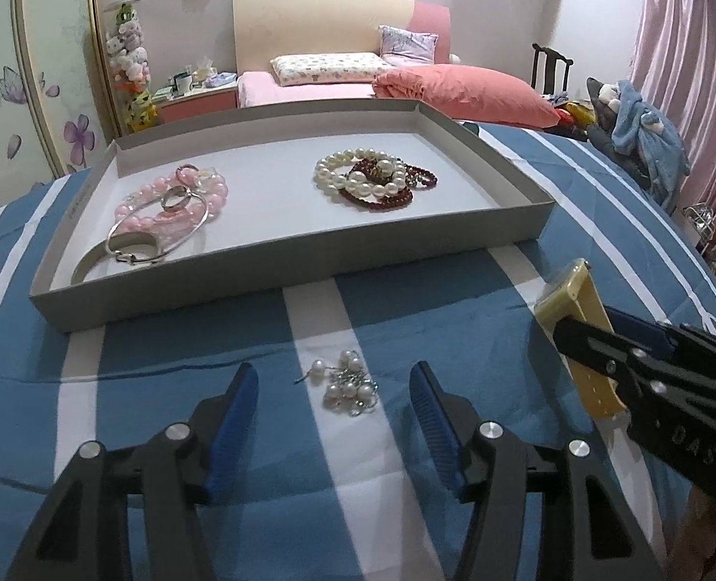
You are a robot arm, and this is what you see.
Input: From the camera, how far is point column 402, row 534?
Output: 9.1 cm
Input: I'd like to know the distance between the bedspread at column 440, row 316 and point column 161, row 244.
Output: 16.5 cm
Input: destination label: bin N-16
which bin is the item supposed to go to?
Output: it should go to bin N-16.
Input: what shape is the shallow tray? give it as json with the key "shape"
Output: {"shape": "rectangular"}
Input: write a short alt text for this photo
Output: a robot gripper hovers over a small pearly piece of jewelry on a blue and white striped cloth, in front of a tray of bracelets.
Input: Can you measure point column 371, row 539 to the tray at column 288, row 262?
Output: 12.3 cm
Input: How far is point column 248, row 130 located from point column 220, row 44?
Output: 189.4 cm
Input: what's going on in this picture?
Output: a black gripper is positioned over a little cluster of pearly beads on a striped cloth, with a shallow tray of jewelry behind it and a bed with pink bedding in the background.
